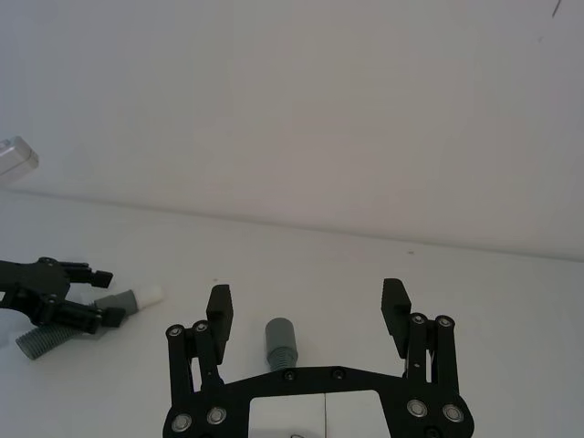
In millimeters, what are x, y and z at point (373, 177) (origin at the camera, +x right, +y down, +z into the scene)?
(117, -61, 525)

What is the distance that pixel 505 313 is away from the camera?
16.55 inches

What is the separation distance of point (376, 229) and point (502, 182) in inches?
7.33

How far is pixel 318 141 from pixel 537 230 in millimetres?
349

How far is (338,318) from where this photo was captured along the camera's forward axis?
1.309ft

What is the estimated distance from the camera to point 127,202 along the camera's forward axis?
0.609m

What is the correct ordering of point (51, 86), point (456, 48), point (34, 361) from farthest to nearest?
point (51, 86) → point (456, 48) → point (34, 361)

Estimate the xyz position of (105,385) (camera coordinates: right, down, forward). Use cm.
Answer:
(-16.9, 14.9, 31.8)

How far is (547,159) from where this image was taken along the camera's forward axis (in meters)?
0.475

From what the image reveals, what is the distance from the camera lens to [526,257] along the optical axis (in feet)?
1.709

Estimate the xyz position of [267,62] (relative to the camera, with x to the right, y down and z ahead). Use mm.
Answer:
(-34, -203, 463)

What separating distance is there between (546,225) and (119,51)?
65.6cm

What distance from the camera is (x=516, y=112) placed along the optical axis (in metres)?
0.452

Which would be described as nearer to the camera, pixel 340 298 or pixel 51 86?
pixel 340 298

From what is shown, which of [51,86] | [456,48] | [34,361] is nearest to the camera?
[34,361]

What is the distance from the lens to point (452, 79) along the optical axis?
0.444 m

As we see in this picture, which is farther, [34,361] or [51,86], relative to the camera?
[51,86]

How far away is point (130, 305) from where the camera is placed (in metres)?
0.384

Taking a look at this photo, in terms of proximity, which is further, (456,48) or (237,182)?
(237,182)

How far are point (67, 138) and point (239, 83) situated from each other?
0.997ft

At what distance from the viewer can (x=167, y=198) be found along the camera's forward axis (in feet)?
1.966

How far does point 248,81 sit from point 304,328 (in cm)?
32.4

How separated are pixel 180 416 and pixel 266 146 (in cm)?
45.4
